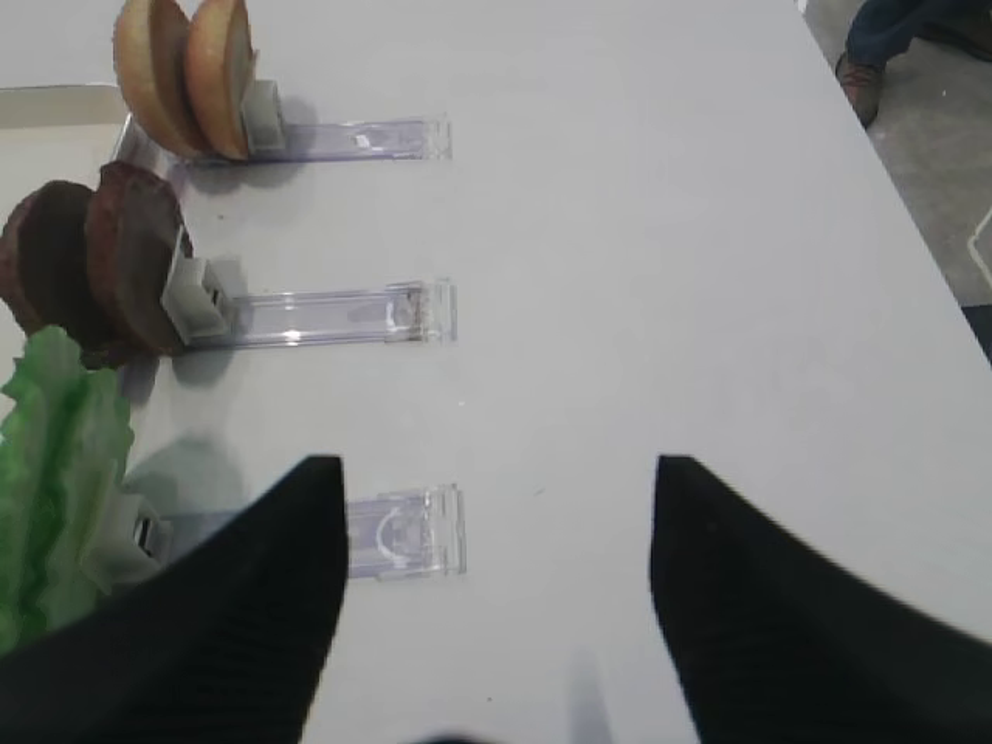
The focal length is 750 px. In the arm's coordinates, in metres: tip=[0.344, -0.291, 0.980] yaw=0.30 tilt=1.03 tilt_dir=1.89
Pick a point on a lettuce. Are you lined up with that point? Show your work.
Lettuce: at (53, 481)
Spot straight below the gripper: (512, 736)
Offset right in the image ≈ -0.139 m
Offset up in the image ≈ 0.055 m
Image right, in the arm's axes = (cos(yaw), sin(yaw)) = (cos(0.30), sin(0.30)) = (0.955, 0.296)
Image up, in the arm's axes = (-sin(yaw), cos(yaw)) = (-0.296, 0.955)
Move = offset right · image right + offset up · image up = -0.139 · (0.955, 0.296) + 0.055 · (-0.296, 0.955) = (-0.149, 0.011) m
Target = tip + move = (0.344, -0.291) + (-0.149, 0.011) = (0.195, -0.280) m
Length of the move = √((-0.149)² + 0.011²) = 0.149 m
Lined up (within 0.02 m)? 0.149 ≥ 0.02, so no
